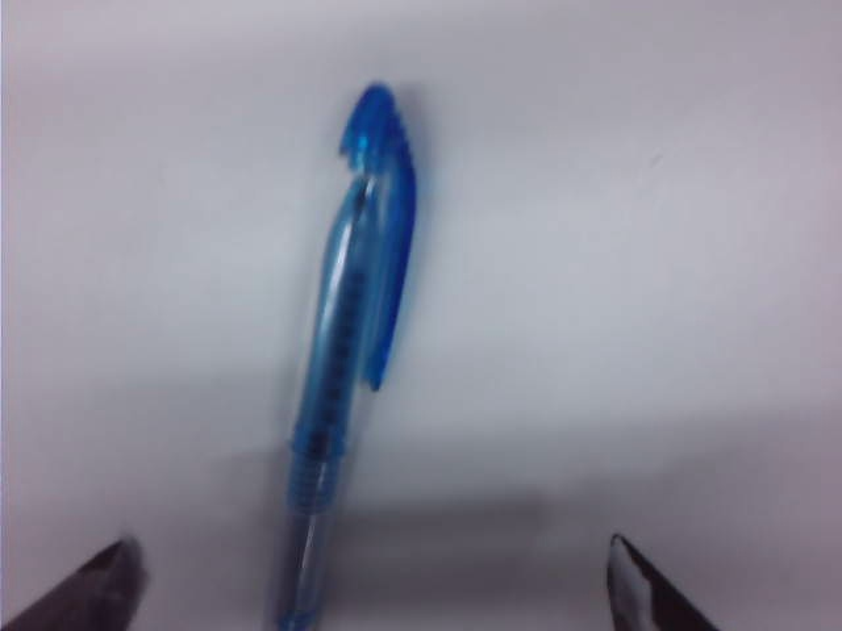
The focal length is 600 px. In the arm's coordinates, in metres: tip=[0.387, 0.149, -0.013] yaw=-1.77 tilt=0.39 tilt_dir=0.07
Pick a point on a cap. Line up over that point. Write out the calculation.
Cap: pixel (374, 224)
Where the gripper would land: (407, 456)
Error right in the image ≈ -0.005 m
Error up in the image ≈ 0.050 m
Image right, in the arm's axes = (cos(yaw), sin(yaw)) = (cos(-1.77), sin(-1.77)) = (-0.198, -0.980)
Image up, in the arm's axes = (-sin(yaw), cos(yaw)) = (0.980, -0.198)
Move = error right × image right + error up × image up = -0.005 × (-0.198, -0.980) + 0.050 × (0.980, -0.198) = (0.050, -0.005) m
Target = tip + move = (0.387, 0.149) + (0.050, -0.005) = (0.437, 0.144) m
Length of the move = √(0.050² + (-0.005)²) = 0.050 m
Lined up already (within 0.02 m)? 0.050 ≥ 0.02, so no
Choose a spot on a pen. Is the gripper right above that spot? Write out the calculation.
Pen: pixel (329, 434)
Where the gripper would land: (407, 456)
Error right in the image ≈ -0.015 m
Error up in the image ≈ 0.007 m
Image right, in the arm's axes = (cos(yaw), sin(yaw)) = (cos(-1.77), sin(-1.77)) = (-0.198, -0.980)
Image up, in the arm's axes = (-sin(yaw), cos(yaw)) = (0.980, -0.198)
Move = error right × image right + error up × image up = -0.015 × (-0.198, -0.980) + 0.007 × (0.980, -0.198) = (0.010, 0.013) m
Target = tip + move = (0.387, 0.149) + (0.010, 0.013) = (0.397, 0.162) m
Length of the move = √(0.010² + 0.013²) = 0.016 m
Lined up (within 0.02 m)? 0.016 < 0.02, so yes
